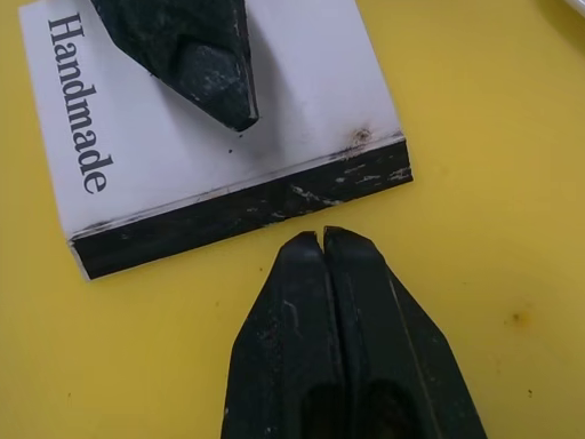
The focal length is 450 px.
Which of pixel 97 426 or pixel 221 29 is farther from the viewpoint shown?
pixel 97 426

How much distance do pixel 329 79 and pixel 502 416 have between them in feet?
0.271

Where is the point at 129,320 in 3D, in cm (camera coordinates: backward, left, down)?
(-10.2, 3.7, 2.3)

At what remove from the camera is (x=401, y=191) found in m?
0.108

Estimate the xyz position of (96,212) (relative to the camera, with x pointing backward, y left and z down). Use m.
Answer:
(-0.102, 0.045, -0.002)

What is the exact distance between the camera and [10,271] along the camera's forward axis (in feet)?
0.356

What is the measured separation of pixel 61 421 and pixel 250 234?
0.057 meters

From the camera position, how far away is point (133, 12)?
7.7cm

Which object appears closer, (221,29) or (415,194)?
(221,29)

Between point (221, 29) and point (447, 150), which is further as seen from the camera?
point (447, 150)

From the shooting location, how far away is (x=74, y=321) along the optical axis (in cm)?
10.3

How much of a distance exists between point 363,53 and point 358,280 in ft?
0.209

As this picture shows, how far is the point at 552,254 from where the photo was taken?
4.01 inches

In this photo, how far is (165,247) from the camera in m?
0.105

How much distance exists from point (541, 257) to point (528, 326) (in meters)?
0.016

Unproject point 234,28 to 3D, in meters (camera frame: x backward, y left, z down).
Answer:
(-0.075, 0.010, -0.033)

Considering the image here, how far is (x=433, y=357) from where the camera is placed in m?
0.065

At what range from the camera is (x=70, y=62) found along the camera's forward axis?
11.2cm

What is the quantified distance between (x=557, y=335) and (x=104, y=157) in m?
0.108

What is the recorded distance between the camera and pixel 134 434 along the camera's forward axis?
0.095 metres
